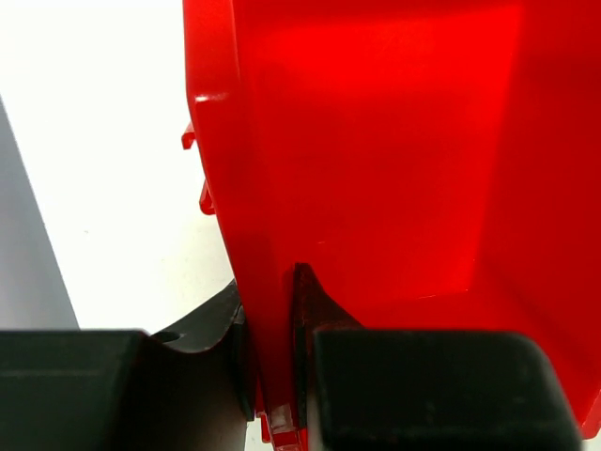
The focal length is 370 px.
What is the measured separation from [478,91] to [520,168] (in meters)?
0.045

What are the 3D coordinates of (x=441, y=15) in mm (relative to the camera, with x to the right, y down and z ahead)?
(68, -98, 167)

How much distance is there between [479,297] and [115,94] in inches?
10.06

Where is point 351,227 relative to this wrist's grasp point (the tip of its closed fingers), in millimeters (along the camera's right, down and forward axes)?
(38, -17, 59)

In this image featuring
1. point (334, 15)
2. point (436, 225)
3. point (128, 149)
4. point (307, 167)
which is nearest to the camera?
point (334, 15)

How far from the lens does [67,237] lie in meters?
0.270

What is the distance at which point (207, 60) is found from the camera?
0.079 m

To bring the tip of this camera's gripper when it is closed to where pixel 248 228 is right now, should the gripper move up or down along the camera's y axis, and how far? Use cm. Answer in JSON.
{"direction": "up", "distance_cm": 1.7}

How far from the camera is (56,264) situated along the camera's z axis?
11.55 inches

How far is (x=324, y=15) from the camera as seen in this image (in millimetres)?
162

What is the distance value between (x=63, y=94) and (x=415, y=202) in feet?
0.751

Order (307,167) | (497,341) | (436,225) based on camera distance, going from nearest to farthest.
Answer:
(497,341)
(307,167)
(436,225)

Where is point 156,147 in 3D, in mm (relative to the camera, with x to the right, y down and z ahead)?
(-87, -51, 232)

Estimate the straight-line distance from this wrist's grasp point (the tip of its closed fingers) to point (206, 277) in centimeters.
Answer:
12.2

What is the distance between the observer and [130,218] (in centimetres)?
25.4

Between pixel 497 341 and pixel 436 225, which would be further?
pixel 436 225

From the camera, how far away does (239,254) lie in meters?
0.090

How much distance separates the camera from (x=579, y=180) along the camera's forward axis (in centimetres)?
16.2

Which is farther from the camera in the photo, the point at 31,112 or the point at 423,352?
the point at 31,112

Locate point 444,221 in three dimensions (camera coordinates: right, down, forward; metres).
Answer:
(0.087, -0.005, 0.212)

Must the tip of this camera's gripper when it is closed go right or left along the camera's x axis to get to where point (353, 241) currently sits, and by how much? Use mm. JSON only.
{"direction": "right", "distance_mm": 40}

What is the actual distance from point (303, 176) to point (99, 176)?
14.8 centimetres

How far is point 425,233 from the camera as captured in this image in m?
0.215

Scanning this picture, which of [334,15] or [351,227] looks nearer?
[334,15]

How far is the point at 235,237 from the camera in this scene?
0.088 meters

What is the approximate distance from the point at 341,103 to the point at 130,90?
133 mm

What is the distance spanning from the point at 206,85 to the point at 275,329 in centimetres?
6.2
